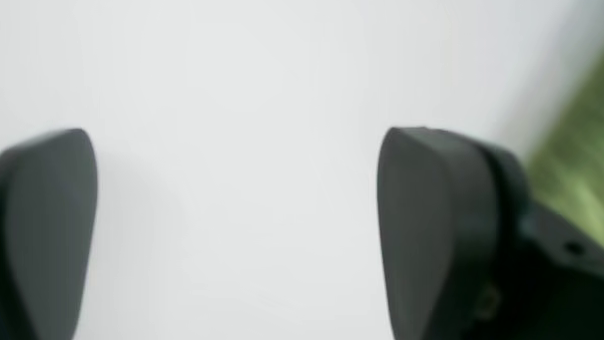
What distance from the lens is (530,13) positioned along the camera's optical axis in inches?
7.99

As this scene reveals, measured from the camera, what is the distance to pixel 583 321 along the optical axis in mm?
72

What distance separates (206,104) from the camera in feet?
0.666

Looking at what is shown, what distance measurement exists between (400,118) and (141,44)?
0.105 metres

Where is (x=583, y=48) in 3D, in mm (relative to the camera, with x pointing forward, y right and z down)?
(199, 96, -42)

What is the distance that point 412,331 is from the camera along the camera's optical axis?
0.292 feet

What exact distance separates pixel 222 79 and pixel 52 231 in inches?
4.93

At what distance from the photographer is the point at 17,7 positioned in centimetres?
22.4

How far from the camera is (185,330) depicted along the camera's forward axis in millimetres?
179

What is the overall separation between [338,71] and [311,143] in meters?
0.029

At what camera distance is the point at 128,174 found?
19.7 centimetres

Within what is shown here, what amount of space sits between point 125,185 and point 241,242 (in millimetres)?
49

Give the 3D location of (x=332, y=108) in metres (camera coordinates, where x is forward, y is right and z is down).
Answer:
(0.198, 0.010, -0.022)

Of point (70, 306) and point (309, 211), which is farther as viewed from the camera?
point (309, 211)

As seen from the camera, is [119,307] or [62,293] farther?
[119,307]

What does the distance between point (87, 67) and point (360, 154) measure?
0.374ft

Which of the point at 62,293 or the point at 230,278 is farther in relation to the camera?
the point at 230,278

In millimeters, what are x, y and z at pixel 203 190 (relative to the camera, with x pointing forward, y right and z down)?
(193, -36, 8)

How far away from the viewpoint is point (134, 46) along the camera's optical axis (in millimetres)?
213

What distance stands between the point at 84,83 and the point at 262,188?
86mm

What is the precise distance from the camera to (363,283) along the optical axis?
18.0 centimetres
